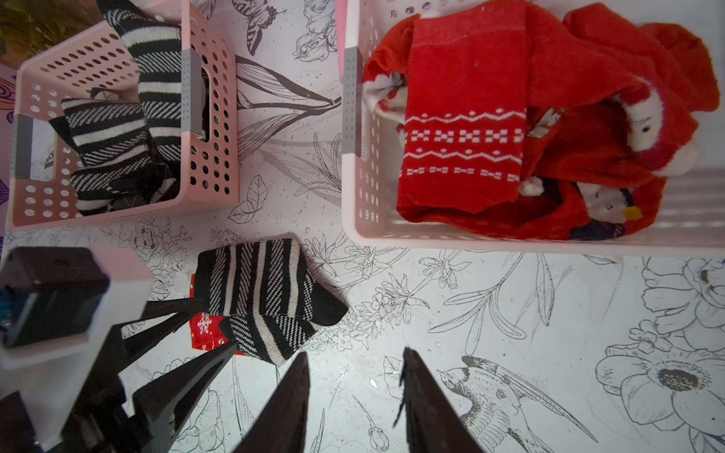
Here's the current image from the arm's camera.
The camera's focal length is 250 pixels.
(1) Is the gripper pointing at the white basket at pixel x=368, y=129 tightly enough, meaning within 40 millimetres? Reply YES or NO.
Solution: NO
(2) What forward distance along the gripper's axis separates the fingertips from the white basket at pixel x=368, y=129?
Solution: 17.0 centimetres
